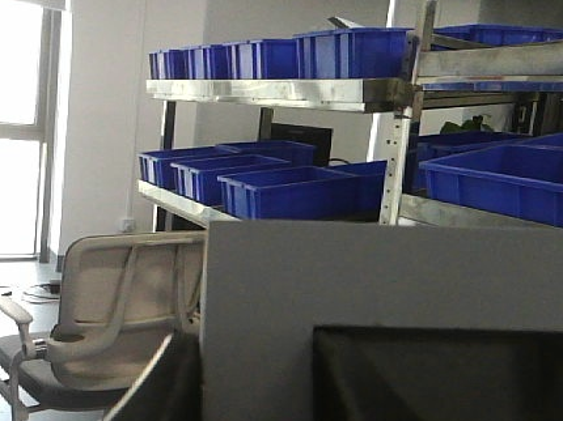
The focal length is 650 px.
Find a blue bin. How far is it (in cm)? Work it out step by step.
Pixel: (299, 191)
Endpoints: (224, 192), (356, 192)
Apparent size = 356 - 224 = 132 px
True size ≈ 52.0 cm
Distance from the camera = focal length × true size / apparent size = 650 × 52.0 / 132 = 256.1 cm
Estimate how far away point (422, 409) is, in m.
0.108
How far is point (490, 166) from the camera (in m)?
1.918
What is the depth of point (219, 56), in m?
2.667
